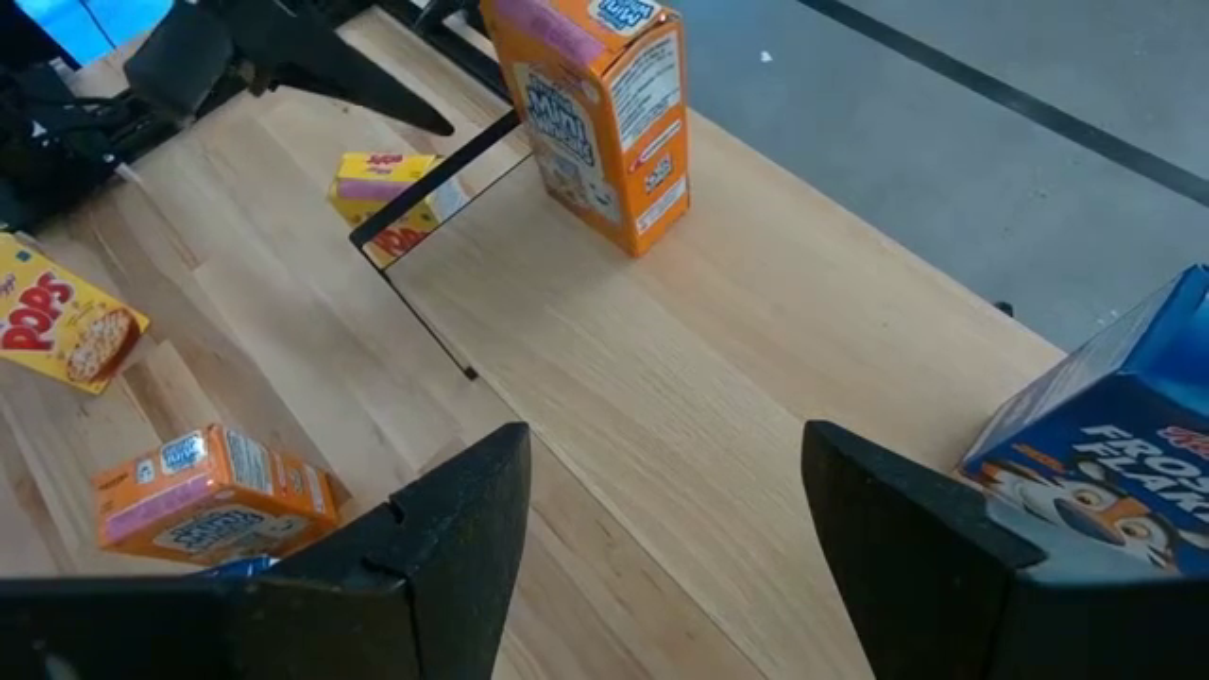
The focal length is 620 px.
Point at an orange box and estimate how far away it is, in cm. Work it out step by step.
Position in the image: (212, 501)
Edge pixels: (99, 507), (333, 481)
Size in pixels = √((333 - 99)² + (507 - 481)²) = 235 px
Physical size ≈ 13.6 cm
Depth = focal length × physical size / size in pixels = 620 × 13.6 / 235 = 35.9 cm
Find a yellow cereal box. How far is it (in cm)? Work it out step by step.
Position in the image: (68, 329)
Edge pixels: (23, 363), (76, 276)
Size in pixels = √((76 - 23)² + (363 - 276)²) = 102 px
Physical size ≈ 7.1 cm
Depth = focal length × physical size / size in pixels = 620 × 7.1 / 102 = 43.2 cm
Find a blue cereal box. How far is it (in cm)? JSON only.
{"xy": [1089, 452], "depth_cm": 17.9}
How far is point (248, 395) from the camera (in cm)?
48.2
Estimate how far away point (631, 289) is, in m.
0.317
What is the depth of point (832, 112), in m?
1.677
